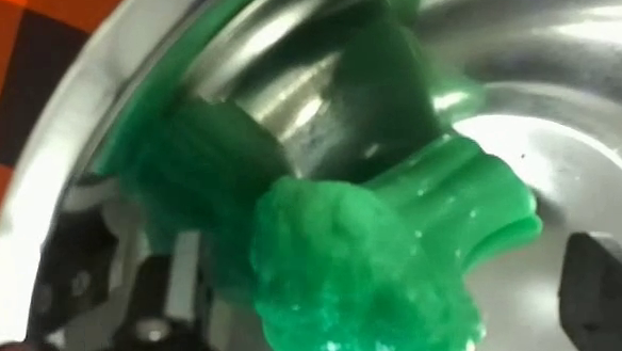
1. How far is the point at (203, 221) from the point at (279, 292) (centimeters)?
~2 cm
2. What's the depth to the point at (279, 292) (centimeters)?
About 16 cm.
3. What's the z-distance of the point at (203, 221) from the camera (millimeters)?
159 mm, roughly.
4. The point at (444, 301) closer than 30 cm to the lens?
yes
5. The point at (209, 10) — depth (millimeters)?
116 mm.
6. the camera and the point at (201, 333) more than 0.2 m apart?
no
